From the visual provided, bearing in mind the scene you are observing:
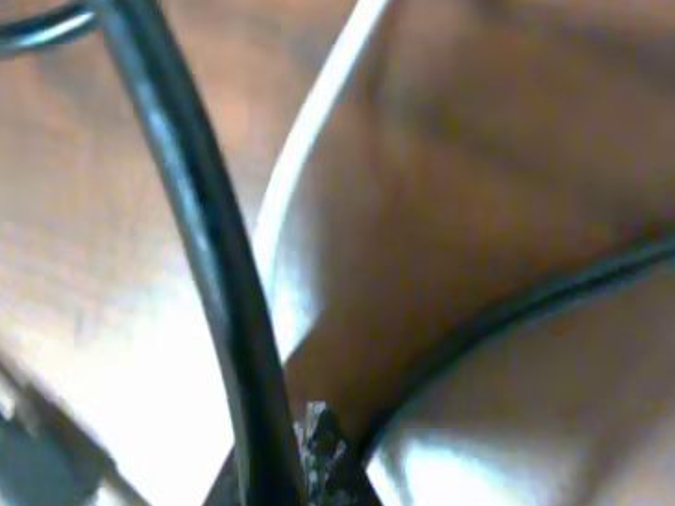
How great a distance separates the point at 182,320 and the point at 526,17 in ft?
0.235

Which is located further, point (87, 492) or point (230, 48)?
point (87, 492)

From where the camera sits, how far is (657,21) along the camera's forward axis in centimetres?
8.1

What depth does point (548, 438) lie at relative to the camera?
3.83 inches

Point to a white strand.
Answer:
[315,108]

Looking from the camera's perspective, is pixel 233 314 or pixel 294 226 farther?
pixel 294 226

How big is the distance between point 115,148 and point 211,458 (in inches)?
2.34

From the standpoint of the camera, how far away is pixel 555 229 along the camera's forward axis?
8.9cm

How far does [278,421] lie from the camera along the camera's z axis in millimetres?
67

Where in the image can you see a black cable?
(172, 168)

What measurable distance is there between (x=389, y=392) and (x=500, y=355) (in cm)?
1.9

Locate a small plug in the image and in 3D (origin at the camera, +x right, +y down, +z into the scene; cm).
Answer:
(50, 482), at (-5.7, 4.6, 11.4)

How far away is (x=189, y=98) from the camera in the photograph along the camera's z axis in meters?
0.060

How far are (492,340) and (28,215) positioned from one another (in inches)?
3.29

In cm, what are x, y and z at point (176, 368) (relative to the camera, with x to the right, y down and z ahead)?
(-3.0, 2.1, 10.7)

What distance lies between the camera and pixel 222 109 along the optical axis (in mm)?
94

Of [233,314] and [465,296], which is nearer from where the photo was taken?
[233,314]

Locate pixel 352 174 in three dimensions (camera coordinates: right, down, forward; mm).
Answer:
(2, -12, 93)

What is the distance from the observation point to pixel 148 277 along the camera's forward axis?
104 millimetres

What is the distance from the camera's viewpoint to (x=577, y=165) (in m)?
0.087
